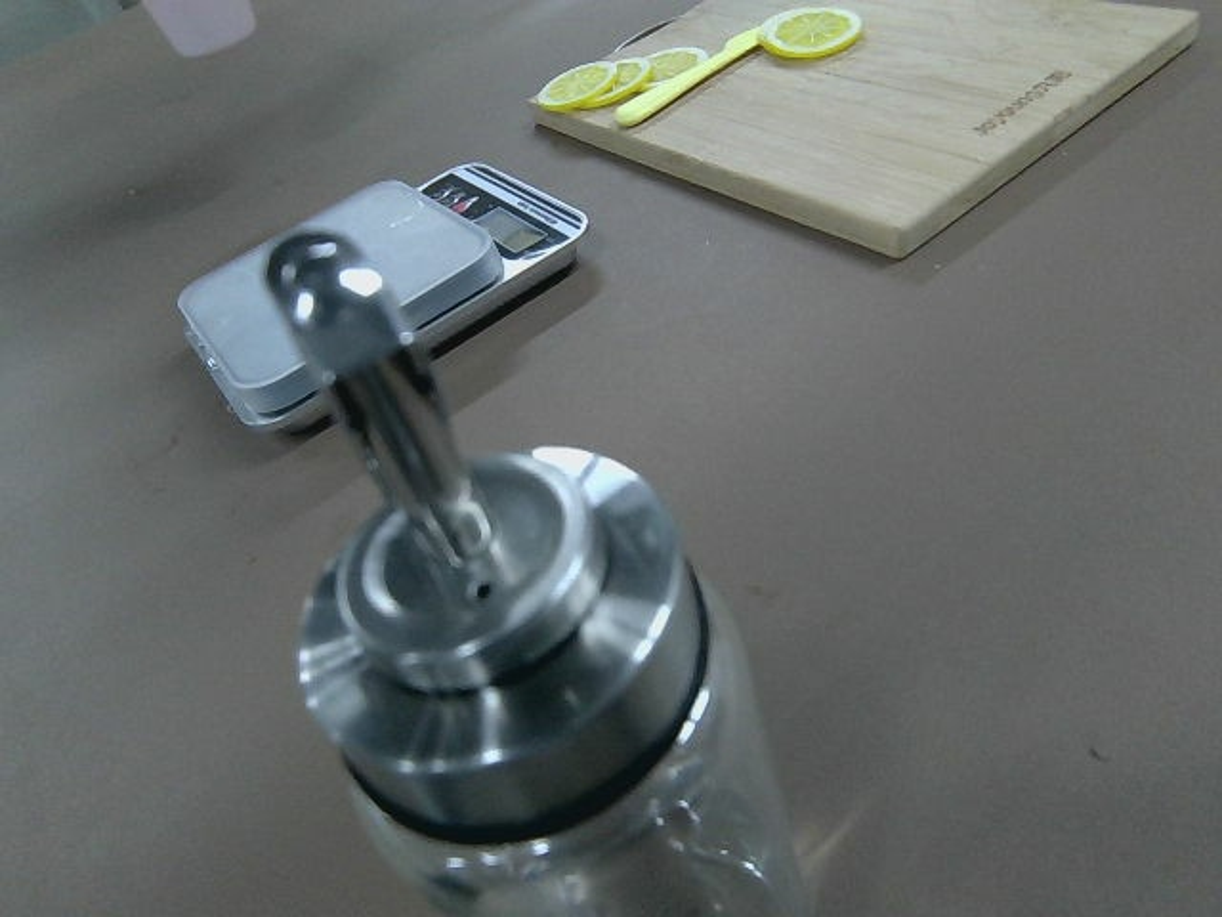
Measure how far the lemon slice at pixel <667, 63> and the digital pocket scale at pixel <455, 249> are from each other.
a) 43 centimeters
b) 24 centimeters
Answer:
b
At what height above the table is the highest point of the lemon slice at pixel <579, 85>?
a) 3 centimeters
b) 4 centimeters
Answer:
a
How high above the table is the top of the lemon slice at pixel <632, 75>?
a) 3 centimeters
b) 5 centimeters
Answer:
a
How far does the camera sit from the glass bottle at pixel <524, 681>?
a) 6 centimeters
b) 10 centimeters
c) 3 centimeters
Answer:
b
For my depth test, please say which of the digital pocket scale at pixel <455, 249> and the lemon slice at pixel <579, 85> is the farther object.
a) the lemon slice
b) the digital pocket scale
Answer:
a
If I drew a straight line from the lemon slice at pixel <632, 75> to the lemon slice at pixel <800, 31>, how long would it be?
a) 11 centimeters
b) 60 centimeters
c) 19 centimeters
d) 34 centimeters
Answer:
a
